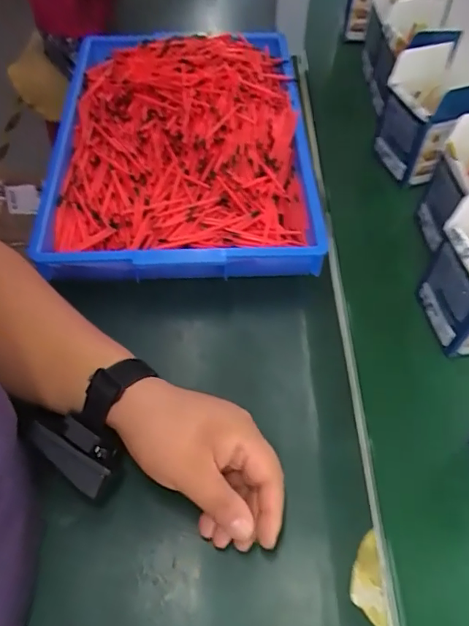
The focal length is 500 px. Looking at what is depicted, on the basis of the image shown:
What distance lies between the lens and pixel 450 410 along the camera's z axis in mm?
601

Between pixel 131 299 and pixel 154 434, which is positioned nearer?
pixel 154 434

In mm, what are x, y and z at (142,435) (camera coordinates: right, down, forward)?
(-64, 85, 350)

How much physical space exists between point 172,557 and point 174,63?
538 millimetres

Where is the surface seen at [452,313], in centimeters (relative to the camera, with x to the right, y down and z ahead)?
(19.8, 0.0, 45.5)

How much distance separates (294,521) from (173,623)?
4.40 inches

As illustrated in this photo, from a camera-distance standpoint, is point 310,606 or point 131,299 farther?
point 131,299

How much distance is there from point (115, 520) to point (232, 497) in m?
0.096

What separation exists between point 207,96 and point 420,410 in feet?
1.491

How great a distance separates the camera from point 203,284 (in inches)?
20.19

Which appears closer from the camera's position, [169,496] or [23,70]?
[169,496]

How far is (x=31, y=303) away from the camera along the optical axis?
39.4cm

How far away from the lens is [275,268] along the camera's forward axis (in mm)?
499

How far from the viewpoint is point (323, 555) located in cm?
37.3

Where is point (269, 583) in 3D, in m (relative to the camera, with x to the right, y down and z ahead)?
(0.025, 0.196, 0.363)

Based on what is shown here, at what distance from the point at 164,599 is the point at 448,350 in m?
0.324

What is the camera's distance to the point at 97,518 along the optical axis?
37.0 centimetres

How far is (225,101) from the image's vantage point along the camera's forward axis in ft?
1.914

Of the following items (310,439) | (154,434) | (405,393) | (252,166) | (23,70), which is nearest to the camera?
(154,434)

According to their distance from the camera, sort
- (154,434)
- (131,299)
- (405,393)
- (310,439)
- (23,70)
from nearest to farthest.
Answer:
(154,434) < (310,439) < (131,299) < (405,393) < (23,70)

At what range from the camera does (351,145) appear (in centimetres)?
62.9

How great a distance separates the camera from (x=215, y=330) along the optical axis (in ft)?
1.673

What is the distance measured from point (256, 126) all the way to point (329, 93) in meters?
0.376
